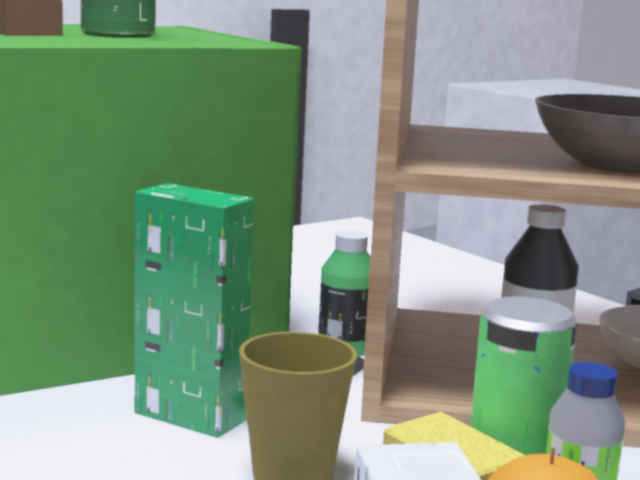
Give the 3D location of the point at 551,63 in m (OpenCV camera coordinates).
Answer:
(1.233, -0.940, 5.667)

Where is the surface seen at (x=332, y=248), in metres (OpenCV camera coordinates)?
(0.016, 0.011, 1.342)

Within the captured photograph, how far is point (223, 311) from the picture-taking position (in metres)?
0.77

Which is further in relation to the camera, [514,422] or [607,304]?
[607,304]

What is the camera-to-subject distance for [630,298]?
1.84 meters

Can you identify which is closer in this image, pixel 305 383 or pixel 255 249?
pixel 305 383

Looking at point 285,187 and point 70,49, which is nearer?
point 70,49

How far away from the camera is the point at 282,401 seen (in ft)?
2.27

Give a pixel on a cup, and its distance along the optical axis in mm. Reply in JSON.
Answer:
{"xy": [295, 403], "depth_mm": 692}

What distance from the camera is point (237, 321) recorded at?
79.3cm

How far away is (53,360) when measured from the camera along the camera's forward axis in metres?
0.87

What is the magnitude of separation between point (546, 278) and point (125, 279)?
1.128 ft

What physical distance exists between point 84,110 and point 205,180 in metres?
0.12

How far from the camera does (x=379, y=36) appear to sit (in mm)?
4705

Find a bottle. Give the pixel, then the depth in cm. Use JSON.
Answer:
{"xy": [589, 421], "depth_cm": 66.9}

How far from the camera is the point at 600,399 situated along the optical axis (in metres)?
0.67

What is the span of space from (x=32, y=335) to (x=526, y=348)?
15.57 inches

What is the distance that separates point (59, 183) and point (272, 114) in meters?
0.19

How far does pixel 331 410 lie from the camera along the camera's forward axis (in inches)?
27.72
